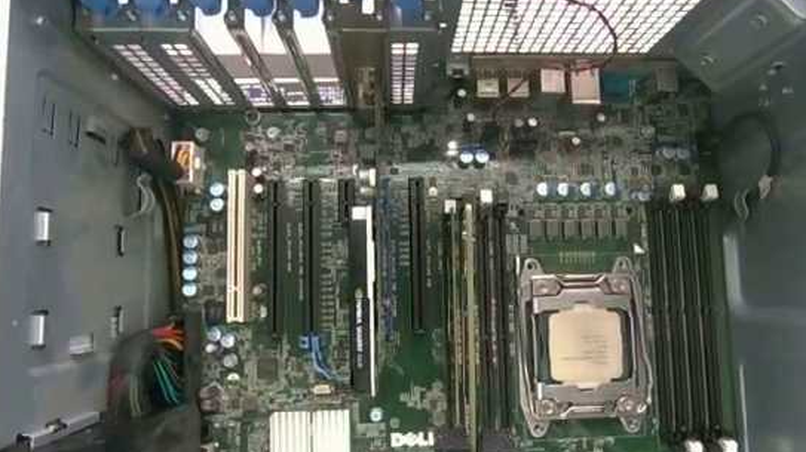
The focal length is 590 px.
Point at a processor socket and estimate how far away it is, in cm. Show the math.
Pixel: (582, 343)
Opposite edges: (580, 275), (587, 419)
Apparent span = √((587 − 580)² + (419 − 275)²) = 144 px
Real span ≈ 8.3 cm
Distance from the camera = focal length × real span / apparent span = 590 × 8.3 / 144 = 34.0 cm
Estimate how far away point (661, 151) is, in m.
0.359
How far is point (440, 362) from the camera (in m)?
0.341
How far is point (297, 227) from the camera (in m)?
0.344
